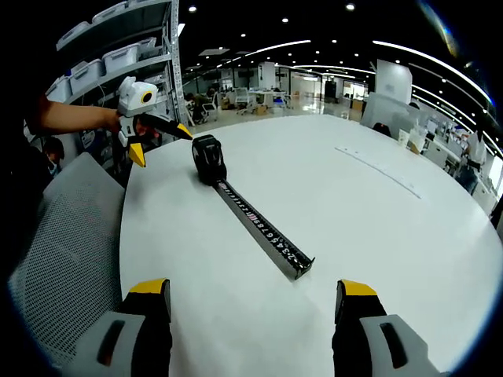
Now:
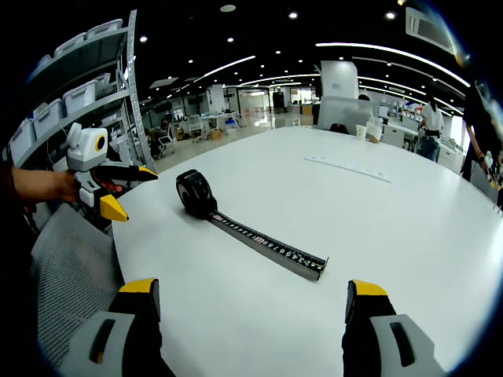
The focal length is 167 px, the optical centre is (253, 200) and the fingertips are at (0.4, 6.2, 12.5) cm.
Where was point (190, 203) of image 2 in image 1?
[200, 166]
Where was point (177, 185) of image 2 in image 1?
[192, 147]
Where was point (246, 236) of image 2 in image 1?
[241, 210]
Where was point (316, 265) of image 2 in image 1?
[298, 262]
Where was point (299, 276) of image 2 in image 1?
[278, 268]
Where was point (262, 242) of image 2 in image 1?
[253, 220]
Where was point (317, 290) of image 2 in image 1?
[293, 290]
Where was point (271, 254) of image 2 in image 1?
[258, 235]
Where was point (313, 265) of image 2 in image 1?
[296, 261]
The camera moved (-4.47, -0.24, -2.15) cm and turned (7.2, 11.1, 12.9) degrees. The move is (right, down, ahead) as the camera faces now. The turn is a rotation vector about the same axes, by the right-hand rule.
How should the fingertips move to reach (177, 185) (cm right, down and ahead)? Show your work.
Match in image 1: (192, 147)
Lens distortion: small
Without the rotation = (192, 147) rotated by (-7.2, -11.1, -12.9) degrees = (145, 185)
Disparity in x = 145 - 177 = -32 px
Pixels from centre = 145 - 253 = -108 px
Depth = (focal length * move right - pixels from centre * move ahead) / disparity = (167 * (-4.47) - (-108) * (-2.15)) / (-32) = (-746.49 - 232.2) / (-32) = -978.69 / (-32) = 30.6 cm
Right of the camera ≈ -15.2 cm
Down from the camera ≈ -2.9 cm
Offset = (right, down, depth) - fingertips = (-15.2, -2.9, 30.6) - (0.4, 6.2, 12.5) = (-15.6, -9.1, 18.1) cm
Would the fingertips close on that exact spot? no
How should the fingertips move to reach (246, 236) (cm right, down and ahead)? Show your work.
Match in image 1: (241, 210)
Lens distortion: small
Without the rotation = (241, 210) rotated by (-7.2, -11.1, -12.9) degrees = (212, 238)
Disparity in x = 212 - 246 = -34 px
Pixels from centre = 212 - 253 = -41 px
Depth = (focal length * move right - pixels from centre * move ahead) / disparity = (167 * (-4.47) - (-41) * (-2.15)) / (-34) = (-746.49 - 88.15) / (-34) = -834.64 / (-34) = 24.5 cm
Right of the camera = (x - centre x) * depth / focal length = (246 - 253) * 24.5 / 167 = -1.0 cm
Down from the camera = (y - centre y) * depth / focal length = (236 - 200) * 24.5 / 167 = 5.3 cm
Offset = (right, down, depth) - fingertips = (-1.0, 5.3, 24.5) - (0.4, 6.2, 12.5) = (-1.4, -0.9, 12.0) cm
Would the fingertips close on that exact spot? no
